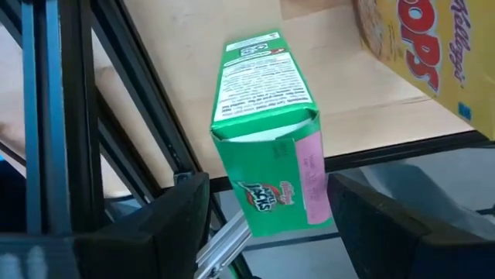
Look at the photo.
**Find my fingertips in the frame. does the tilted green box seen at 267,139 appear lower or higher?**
In the frame, the tilted green box seen at 267,139 appears higher than the fingertips.

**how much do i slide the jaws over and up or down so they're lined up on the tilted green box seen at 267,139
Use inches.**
Shift it 0.1 inches to the left and 0.9 inches up.

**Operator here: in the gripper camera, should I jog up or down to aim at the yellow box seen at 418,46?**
Shift up.

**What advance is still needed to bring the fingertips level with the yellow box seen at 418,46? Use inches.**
1.4 inches or so.

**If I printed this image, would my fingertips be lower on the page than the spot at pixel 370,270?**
No.

